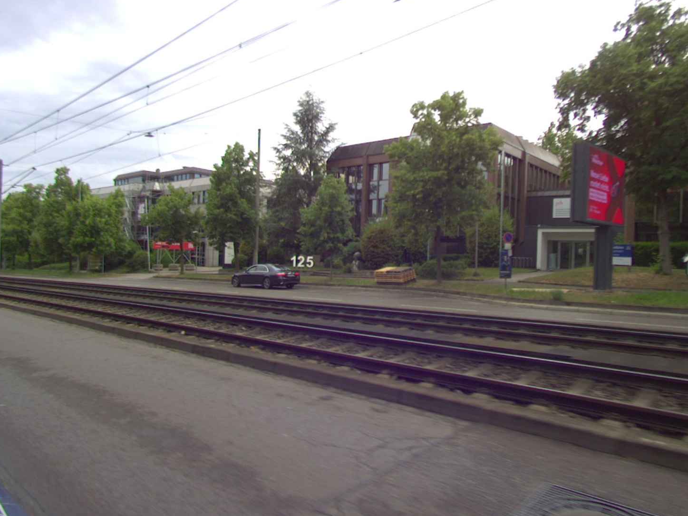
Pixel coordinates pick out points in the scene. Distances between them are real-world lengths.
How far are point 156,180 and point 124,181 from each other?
6298 millimetres

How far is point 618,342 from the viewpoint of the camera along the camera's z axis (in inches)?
335

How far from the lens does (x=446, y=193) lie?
79.4 ft

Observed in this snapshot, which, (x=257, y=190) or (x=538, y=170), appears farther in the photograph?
(x=538, y=170)

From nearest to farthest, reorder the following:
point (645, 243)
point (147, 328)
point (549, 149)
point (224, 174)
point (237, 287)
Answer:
point (147, 328), point (645, 243), point (237, 287), point (224, 174), point (549, 149)

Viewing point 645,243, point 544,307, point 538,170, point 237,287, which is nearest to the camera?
point 544,307

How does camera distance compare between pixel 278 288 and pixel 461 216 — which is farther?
pixel 278 288

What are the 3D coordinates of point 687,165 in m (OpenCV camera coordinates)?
(14.23, -3.74, 19.06)

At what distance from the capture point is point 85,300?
18979 mm

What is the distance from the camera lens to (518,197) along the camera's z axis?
38789 millimetres

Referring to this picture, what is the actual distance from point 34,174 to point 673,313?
34850mm

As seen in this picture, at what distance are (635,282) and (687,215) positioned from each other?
29.0 feet

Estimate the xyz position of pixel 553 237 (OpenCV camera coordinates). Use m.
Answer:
(16.22, -1.58, 36.09)

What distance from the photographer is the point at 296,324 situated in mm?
10537

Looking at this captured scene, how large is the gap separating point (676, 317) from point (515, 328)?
769cm

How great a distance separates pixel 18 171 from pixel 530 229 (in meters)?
36.7

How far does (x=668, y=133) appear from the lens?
800 inches

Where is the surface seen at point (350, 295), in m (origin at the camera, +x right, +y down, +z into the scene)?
(0.35, 1.94, 25.15)

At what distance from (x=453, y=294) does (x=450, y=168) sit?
583cm

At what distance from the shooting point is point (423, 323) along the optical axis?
11393mm

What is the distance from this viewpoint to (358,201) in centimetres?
4414

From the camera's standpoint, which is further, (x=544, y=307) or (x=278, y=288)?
(x=278, y=288)

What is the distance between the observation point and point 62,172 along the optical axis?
5519 cm
